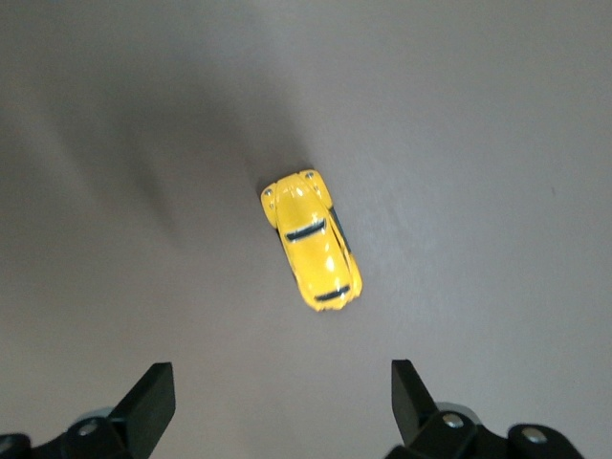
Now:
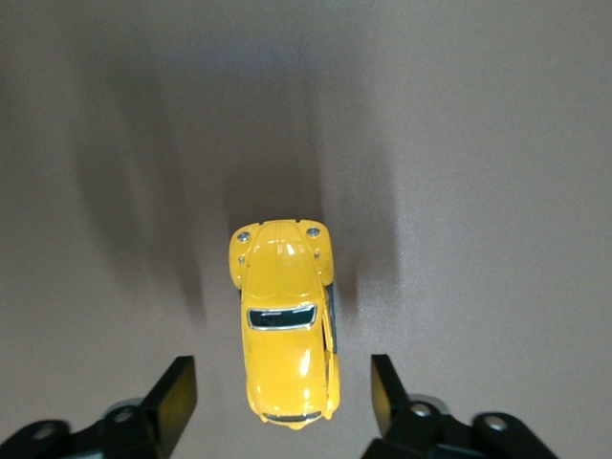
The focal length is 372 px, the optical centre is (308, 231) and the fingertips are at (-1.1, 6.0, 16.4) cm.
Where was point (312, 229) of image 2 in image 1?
[308, 174]
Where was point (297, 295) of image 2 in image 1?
[312, 215]
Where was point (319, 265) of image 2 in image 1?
[319, 194]
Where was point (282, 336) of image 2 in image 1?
[309, 241]
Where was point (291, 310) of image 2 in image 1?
[310, 226]
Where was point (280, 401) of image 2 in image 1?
[321, 283]
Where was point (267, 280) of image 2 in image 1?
[291, 213]
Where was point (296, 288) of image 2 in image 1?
[310, 212]
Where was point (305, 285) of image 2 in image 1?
[314, 209]
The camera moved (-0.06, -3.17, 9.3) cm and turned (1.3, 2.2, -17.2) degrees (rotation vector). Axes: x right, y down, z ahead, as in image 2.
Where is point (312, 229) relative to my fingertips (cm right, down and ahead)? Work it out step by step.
Same point in image 1: (308, 174)
Lens distortion: small
With the camera's turn undone = (308, 174) rotated by (-1.3, -2.2, 17.2) degrees = (309, 183)
Parallax in y = 183 - 229 = -46 px
Pixels from centre = 183 - 231 = -48 px
Depth = (focal length * move down - pixels from centre * move ahead) / parallax = (372 * (-3.17) - (-48) * 9.3) / (-46) = (-1179.24 - (-446.4)) / (-46) = -732.84 / (-46) = 15.9 cm
Right of the camera = (x - centre x) * depth / focal length = (312 - 308) * 15.9 / 372 = 0.2 cm
Down from the camera = (y - centre y) * depth / focal length = (229 - 231) * 15.9 / 372 = -0.1 cm
Offset = (right, down, depth) - fingertips = (0.2, -0.1, 15.9) - (-1.1, 6.0, 16.4) = (1.3, -6.1, -0.5) cm
Between the fingers? no
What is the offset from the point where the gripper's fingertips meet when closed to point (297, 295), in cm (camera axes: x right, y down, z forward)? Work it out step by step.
Same point in image 1: (312, 215)
Lens distortion: small
With the camera's turn undone = (312, 215) rotated by (-1.3, -2.2, 17.2) degrees = (301, 223)
Parallax in y = 223 - 295 = -72 px
Pixels from centre = 223 - 231 = -8 px
Depth = (focal length * move down - pixels from centre * move ahead) / parallax = (372 * (-3.17) - (-8) * 9.3) / (-72) = (-1179.24 - (-74.4)) / (-72) = -1104.84 / (-72) = 15.3 cm
Right of the camera = (x - centre x) * depth / focal length = (297 - 308) * 15.3 / 372 = -0.5 cm
Down from the camera = (y - centre y) * depth / focal length = (295 - 231) * 15.3 / 372 = 2.6 cm
Offset = (right, down, depth) - fingertips = (-0.5, 2.6, 15.3) - (-1.1, 6.0, 16.4) = (0.6, -3.4, -1.1) cm
Between the fingers? no
